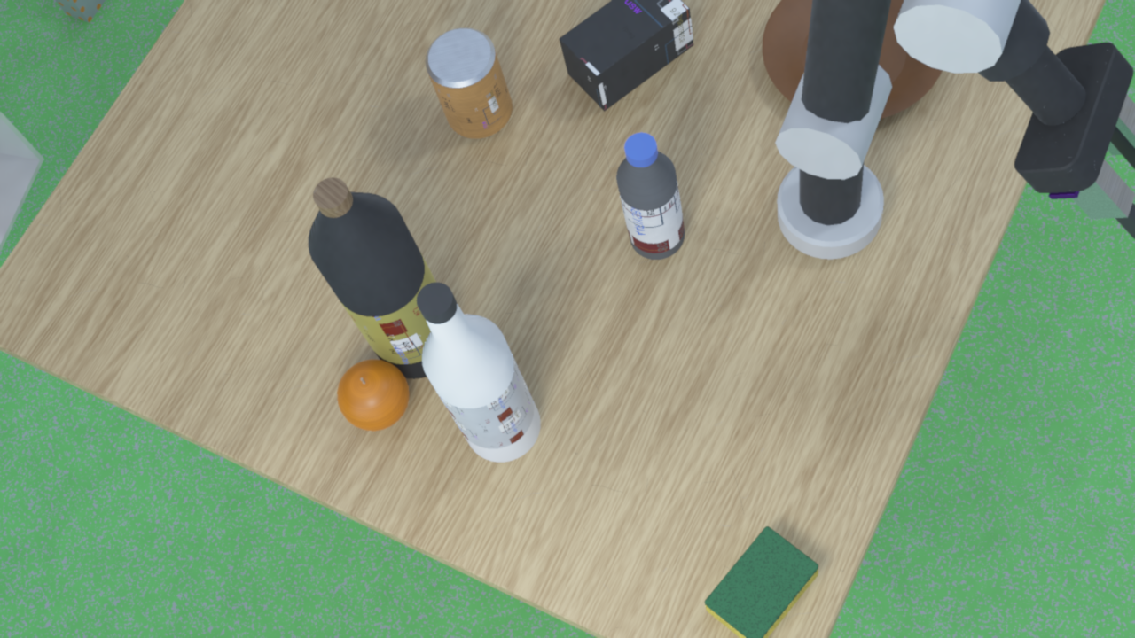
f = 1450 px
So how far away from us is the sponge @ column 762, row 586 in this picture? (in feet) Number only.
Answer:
4.3
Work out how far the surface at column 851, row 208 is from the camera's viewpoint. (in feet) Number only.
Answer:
4.7
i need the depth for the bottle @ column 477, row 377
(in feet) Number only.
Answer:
4.1
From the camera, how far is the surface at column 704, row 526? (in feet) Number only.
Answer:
4.5
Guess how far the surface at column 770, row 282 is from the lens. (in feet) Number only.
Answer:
4.8
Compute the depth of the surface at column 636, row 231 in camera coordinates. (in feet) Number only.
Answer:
4.7
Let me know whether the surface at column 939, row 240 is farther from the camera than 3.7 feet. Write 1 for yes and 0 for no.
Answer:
1
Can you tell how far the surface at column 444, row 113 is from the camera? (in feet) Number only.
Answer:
5.2
